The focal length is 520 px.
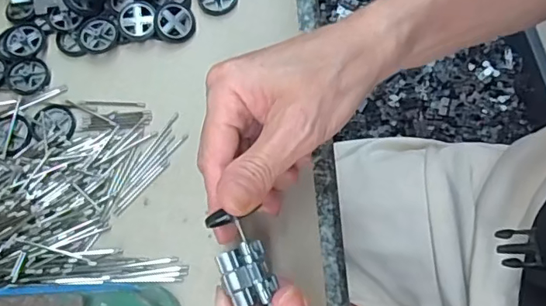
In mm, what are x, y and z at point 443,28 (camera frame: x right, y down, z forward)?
(93, -68, 288)

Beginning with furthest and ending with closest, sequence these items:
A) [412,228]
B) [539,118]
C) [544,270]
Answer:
[539,118] → [412,228] → [544,270]

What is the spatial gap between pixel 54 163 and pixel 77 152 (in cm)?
1.5

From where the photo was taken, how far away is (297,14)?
366 millimetres

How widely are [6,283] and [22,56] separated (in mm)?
153

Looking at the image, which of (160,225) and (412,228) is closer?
(160,225)

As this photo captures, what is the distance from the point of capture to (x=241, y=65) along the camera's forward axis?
24.6 centimetres

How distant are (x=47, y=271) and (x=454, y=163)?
0.342 m

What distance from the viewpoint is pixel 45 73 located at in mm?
351

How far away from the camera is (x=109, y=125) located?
335 millimetres

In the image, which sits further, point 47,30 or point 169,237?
point 47,30

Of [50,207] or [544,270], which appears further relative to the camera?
[544,270]

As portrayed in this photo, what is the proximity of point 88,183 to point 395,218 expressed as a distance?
0.935ft

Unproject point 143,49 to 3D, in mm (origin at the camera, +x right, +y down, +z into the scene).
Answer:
(-88, -70, 357)

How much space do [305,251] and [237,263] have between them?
0.238 feet

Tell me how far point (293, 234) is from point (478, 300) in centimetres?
18.5

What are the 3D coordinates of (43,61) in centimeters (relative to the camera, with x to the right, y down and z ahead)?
(-15.6, -6.2, 35.5)

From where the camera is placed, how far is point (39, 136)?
1.088 ft

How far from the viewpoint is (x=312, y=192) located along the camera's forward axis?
0.317 meters

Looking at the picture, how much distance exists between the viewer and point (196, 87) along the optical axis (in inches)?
13.60

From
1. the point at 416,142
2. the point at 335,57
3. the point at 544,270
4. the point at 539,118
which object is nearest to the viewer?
the point at 335,57

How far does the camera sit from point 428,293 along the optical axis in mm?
477

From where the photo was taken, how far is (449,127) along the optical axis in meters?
0.861
